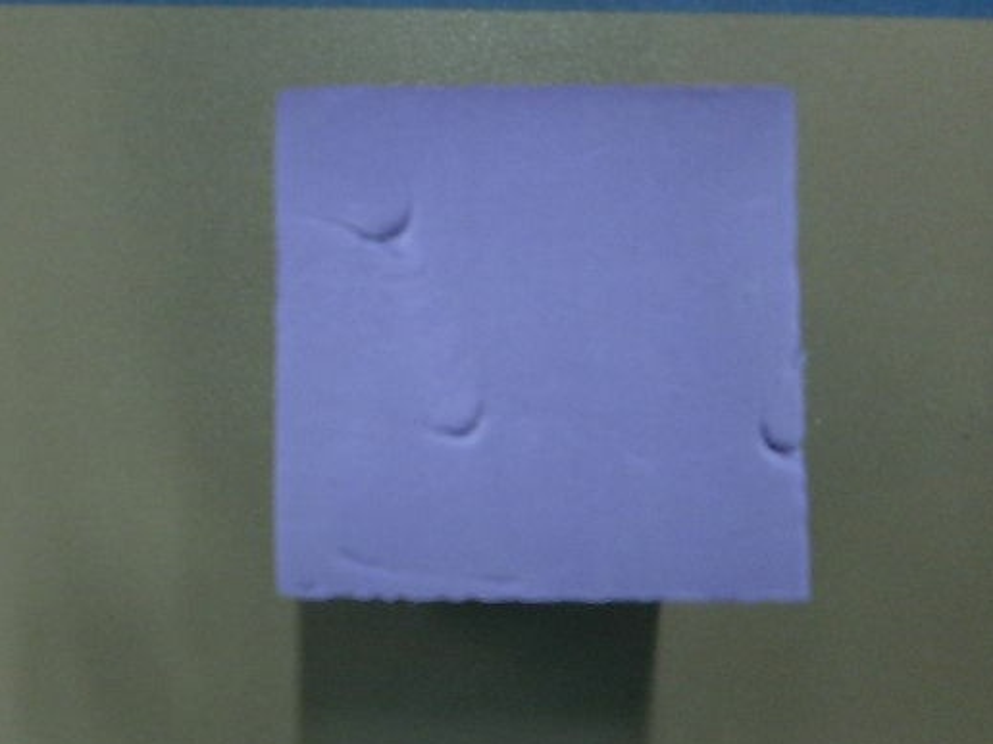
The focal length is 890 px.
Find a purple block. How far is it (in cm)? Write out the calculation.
Location: (537, 345)
Edge pixels: (276, 344), (799, 344)
Span in pixels = 799 - 276 = 523 px
True span ≈ 6.0 cm
Depth = focal length * true span / span in pixels = 890 * 6.0 / 523 = 10.2 cm
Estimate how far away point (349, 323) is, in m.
0.103
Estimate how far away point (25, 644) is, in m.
0.164
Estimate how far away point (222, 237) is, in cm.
16.5
